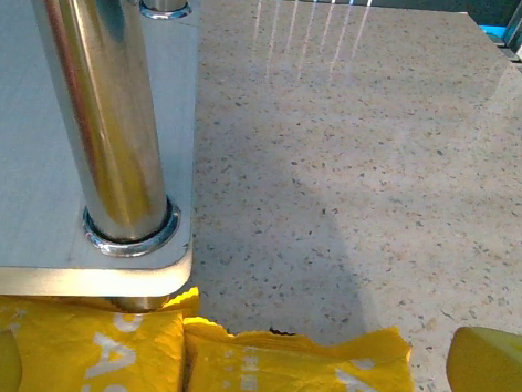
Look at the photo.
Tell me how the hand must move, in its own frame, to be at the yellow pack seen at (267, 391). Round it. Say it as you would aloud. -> one centimetre right, five centimetres down, three centimetres forward
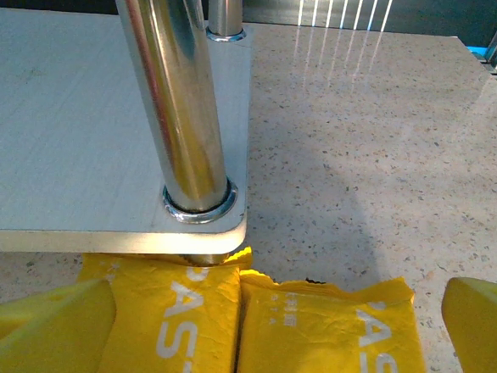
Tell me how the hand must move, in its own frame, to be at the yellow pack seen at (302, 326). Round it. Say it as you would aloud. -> one centimetre right, five centimetres down, three centimetres forward
